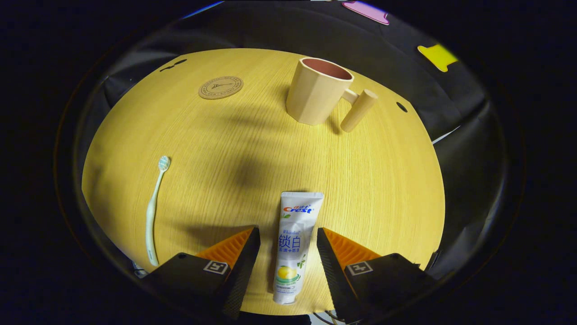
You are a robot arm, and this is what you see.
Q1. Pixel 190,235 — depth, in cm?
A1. Approx. 11.8 cm.

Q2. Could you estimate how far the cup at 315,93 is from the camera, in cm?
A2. Approx. 15.6 cm.

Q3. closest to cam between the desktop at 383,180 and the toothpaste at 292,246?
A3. The toothpaste.

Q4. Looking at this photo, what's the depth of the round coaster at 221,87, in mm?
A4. Approx. 220 mm.

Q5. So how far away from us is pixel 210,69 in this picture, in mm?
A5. Approx. 248 mm.

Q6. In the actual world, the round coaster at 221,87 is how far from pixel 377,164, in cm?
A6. Approx. 32.6 cm.

